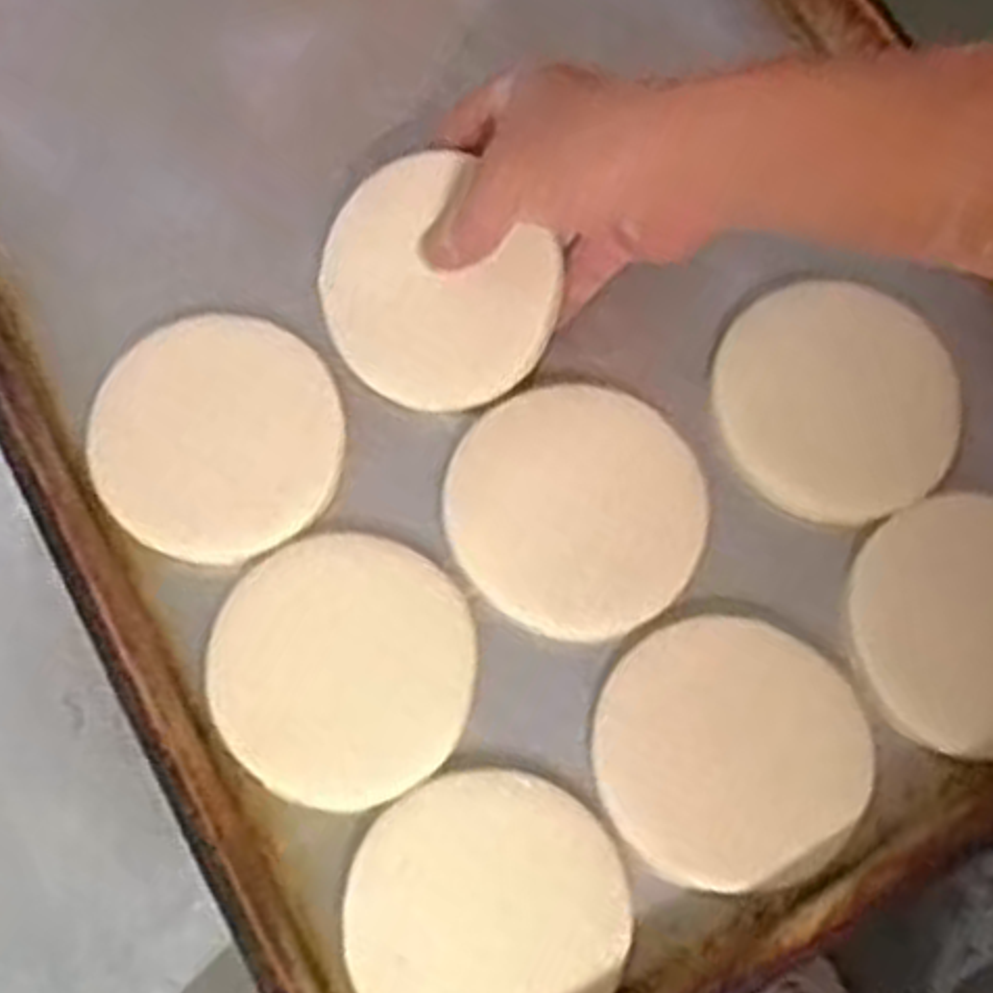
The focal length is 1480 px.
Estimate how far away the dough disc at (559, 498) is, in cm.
58.7
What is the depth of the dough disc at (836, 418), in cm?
60.7
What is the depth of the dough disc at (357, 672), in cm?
57.1
